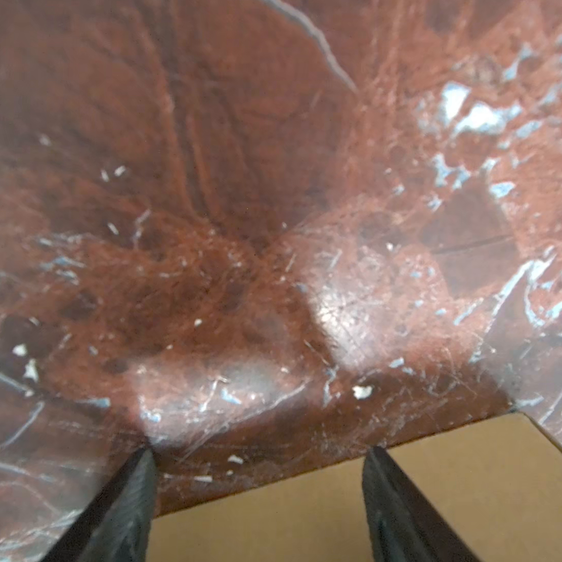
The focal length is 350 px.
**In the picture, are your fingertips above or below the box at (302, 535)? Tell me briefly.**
In the picture, the fingertips are above the box at (302, 535).

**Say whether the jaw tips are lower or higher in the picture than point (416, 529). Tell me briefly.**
The jaw tips are higher in the picture.

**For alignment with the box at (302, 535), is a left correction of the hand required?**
No

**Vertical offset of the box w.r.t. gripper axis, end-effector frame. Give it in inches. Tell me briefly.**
Roughly 0.8 in down.

